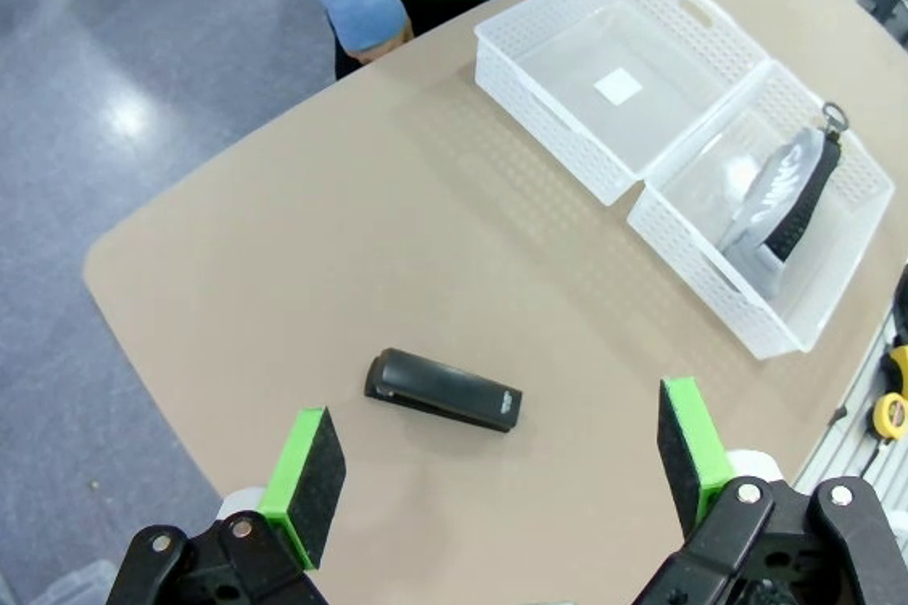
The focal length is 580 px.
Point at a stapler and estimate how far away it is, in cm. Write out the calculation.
Pixel: (443, 391)
Endpoints: (368, 369), (518, 412)
Size in pixels = sqrt((518 - 368)**2 + (412 - 369)**2) = 156 px
True size ~ 11.7 cm
Depth = focal length * true size / size in pixels = 580 * 11.7 / 156 = 43.5 cm
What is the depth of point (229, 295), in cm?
46.8
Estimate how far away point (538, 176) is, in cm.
56.0
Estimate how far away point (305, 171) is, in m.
0.526
